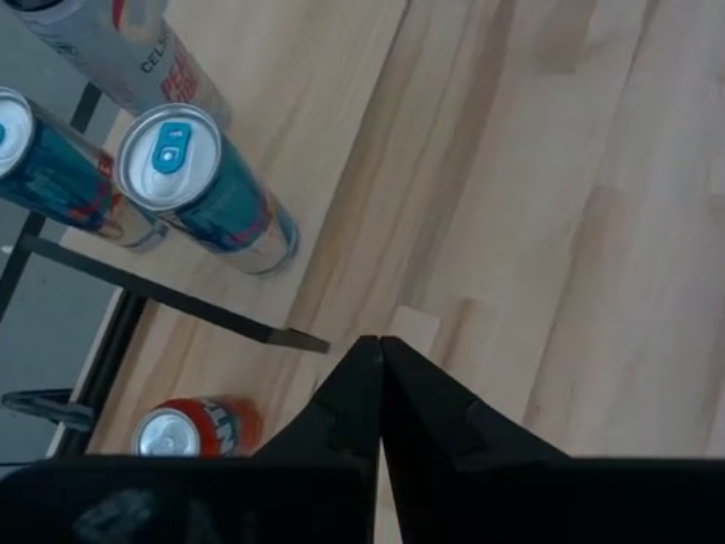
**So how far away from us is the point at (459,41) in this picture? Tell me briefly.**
About 0.512 meters.

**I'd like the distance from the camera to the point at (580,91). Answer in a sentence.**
That's 0.482 meters.

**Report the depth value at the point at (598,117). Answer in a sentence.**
That's 0.474 meters.

